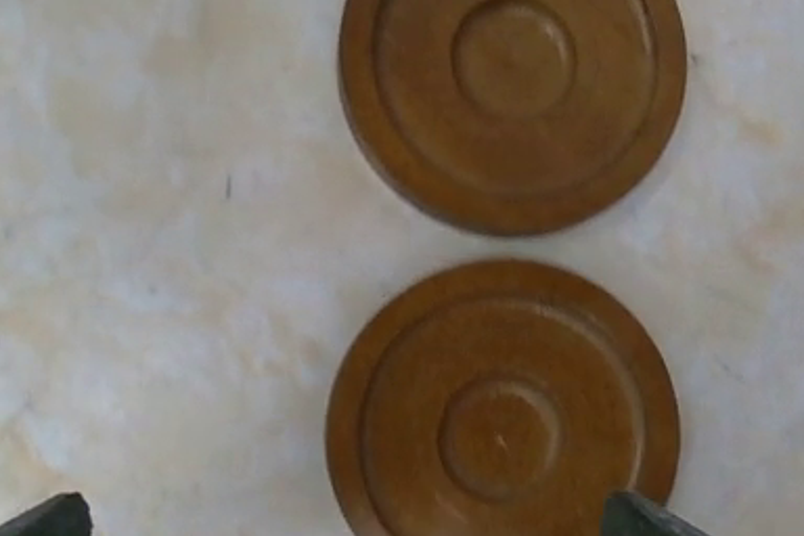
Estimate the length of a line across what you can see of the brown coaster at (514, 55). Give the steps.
Physical size ≈ 10.9 cm
Opposite edges: (340, 58), (685, 58)
Apparent size = 685 - 340 = 345 px
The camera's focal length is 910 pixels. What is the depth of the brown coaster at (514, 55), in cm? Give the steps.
Depth = focal length * physical size / apparent size = 910 * 10.9 / 345 = 28.8 cm
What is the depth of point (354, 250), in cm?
28.4
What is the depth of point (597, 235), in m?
0.292
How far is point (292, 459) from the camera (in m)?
0.281
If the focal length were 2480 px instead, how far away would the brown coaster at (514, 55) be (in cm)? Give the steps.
Depth = focal length * physical size / apparent size = 2480 * 10.9 / 345 = 78.4 cm
